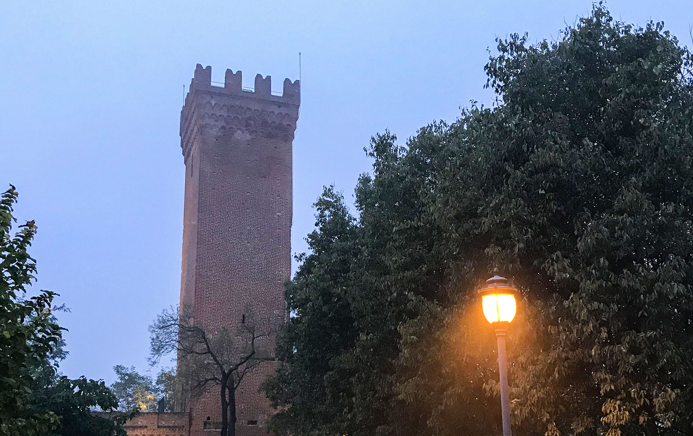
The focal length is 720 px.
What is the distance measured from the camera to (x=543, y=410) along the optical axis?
11665 mm

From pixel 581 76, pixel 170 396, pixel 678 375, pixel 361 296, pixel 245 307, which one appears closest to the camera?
pixel 678 375

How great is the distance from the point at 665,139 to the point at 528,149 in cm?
243

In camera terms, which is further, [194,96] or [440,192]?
[194,96]

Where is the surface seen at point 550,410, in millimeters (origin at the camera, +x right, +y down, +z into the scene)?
(3313, 3128, 11743)

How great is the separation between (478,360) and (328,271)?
8.98 meters

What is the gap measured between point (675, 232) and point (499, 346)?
16.6 feet

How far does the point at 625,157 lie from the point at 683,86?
1.99 meters

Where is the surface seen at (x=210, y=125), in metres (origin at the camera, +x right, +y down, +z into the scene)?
(-7.48, -5.10, 39.67)

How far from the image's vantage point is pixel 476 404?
1398cm

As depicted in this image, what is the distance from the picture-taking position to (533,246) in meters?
12.7

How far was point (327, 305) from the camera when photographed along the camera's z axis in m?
20.6

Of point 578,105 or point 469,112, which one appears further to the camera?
point 469,112

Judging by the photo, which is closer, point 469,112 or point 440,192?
point 440,192

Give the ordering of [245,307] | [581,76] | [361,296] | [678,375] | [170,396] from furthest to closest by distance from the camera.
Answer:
1. [170,396]
2. [245,307]
3. [361,296]
4. [581,76]
5. [678,375]

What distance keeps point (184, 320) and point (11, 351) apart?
27.3 metres

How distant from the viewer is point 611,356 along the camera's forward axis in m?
11.2

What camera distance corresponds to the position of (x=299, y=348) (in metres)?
21.5

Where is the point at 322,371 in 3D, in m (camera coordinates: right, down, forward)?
(-0.71, 4.51, 21.25)

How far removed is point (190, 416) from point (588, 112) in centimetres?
2698

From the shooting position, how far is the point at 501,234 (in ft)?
42.9

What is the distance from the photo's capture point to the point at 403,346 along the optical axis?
1468 cm

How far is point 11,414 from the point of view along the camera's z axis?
8.13 meters
